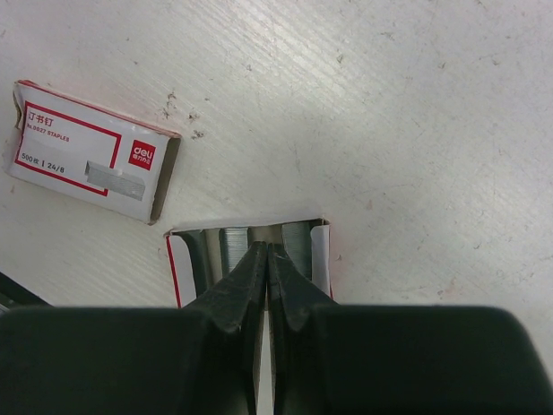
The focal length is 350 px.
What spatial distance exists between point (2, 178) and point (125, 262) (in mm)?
67

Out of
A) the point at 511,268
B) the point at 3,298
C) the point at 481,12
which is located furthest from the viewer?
the point at 3,298

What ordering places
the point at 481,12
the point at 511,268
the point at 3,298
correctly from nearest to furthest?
the point at 481,12
the point at 511,268
the point at 3,298

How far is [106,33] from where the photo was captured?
14.1 centimetres

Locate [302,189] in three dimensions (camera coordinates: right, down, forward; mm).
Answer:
(11, -8, 152)

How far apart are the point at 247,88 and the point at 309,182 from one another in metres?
0.046

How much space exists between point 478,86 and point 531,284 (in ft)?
0.296

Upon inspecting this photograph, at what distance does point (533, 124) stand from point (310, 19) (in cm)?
9.8

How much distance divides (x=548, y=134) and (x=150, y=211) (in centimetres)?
16.5

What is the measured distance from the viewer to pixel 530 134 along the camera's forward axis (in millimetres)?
141

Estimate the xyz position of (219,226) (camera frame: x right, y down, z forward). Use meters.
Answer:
(-0.026, 0.008, 0.158)

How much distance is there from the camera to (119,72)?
14.4cm

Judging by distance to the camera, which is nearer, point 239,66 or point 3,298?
point 239,66

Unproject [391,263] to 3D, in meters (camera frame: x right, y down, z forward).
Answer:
(0.051, 0.025, 0.157)

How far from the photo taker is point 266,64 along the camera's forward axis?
5.54 inches

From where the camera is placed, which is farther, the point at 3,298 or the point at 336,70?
the point at 3,298

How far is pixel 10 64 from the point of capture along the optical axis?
5.75 inches

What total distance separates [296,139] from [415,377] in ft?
0.409

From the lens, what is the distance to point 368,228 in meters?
0.154

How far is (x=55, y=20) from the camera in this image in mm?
141

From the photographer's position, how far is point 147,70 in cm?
14.4

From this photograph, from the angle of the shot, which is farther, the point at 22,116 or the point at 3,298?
the point at 3,298

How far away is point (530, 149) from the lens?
0.142 metres
